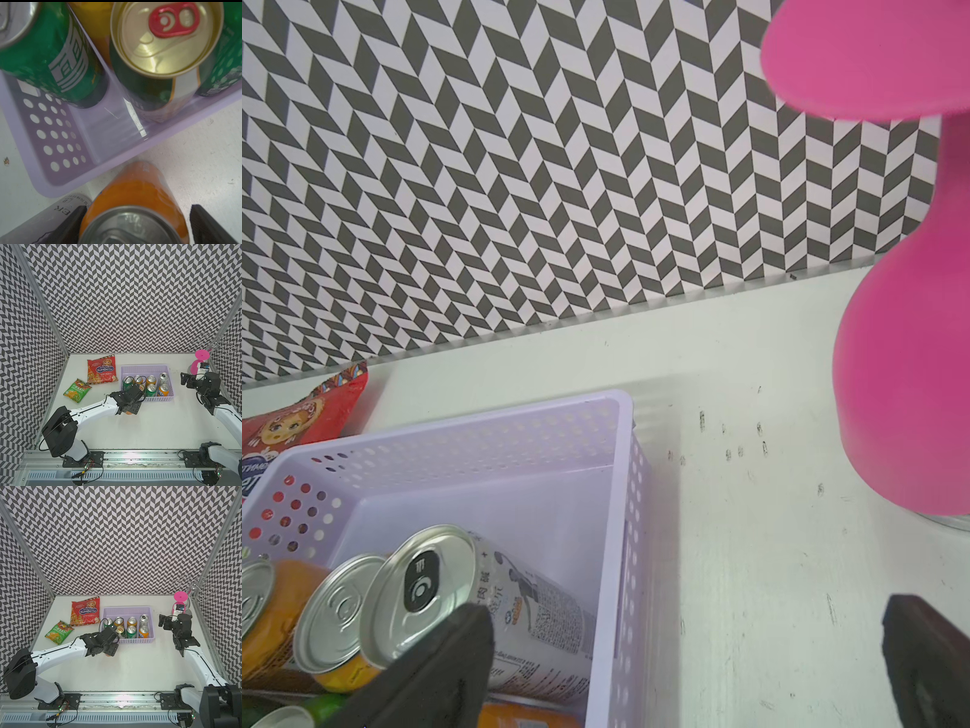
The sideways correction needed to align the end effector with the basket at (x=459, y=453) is 180 millimetres to the left.
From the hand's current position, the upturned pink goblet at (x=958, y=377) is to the right.
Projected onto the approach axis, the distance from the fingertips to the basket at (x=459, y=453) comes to 230 millimetres.
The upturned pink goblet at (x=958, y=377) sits 124 millimetres from the camera.
